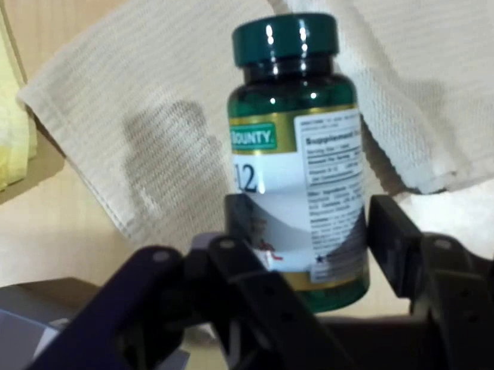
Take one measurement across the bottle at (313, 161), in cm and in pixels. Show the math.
Real span ≈ 4.6 cm
Opposite edges: (234, 170), (361, 156)
Apparent span = sqrt((361 - 234)^2 + (170 - 156)^2) = 128 px
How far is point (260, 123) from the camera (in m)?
0.15
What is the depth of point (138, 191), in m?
0.29
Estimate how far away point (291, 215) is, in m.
0.15
